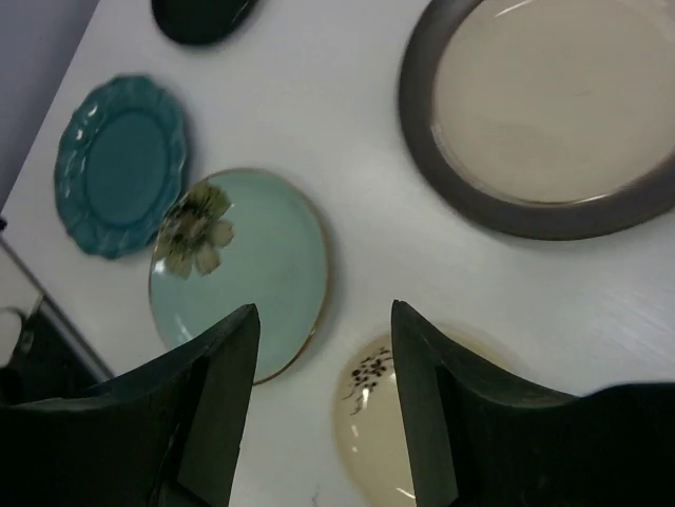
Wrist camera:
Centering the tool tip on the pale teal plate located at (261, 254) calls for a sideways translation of 0.066 meters left.
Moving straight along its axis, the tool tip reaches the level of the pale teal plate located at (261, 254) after 0.168 meters.
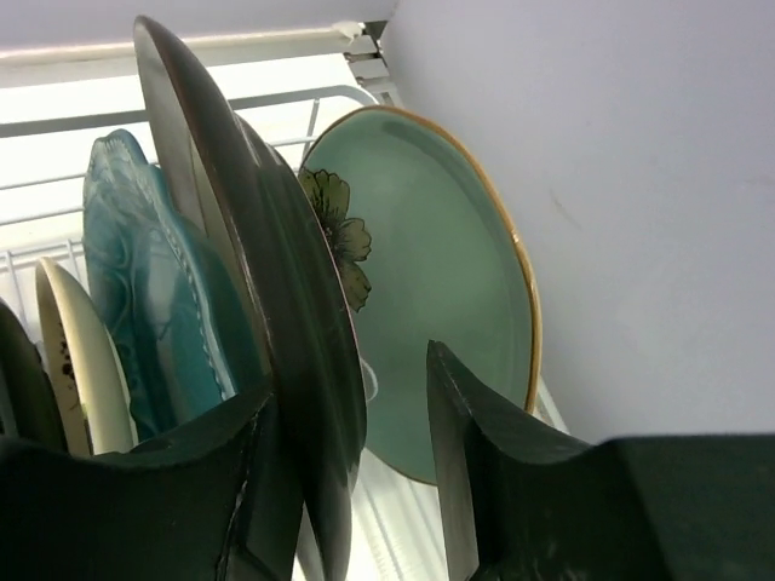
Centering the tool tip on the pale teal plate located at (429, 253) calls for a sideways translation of 0.025 meters right.
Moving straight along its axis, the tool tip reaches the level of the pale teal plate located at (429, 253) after 0.084 meters.
